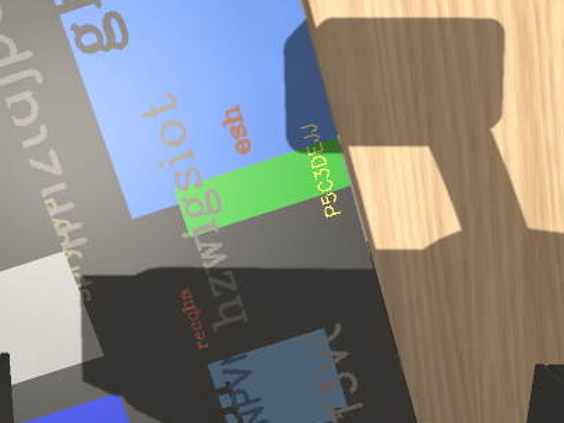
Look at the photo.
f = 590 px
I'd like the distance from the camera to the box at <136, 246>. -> Approximately 16.1 cm.
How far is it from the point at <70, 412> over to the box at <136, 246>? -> Approximately 5.4 cm.
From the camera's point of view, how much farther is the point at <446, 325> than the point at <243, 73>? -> Approximately 5.1 cm.
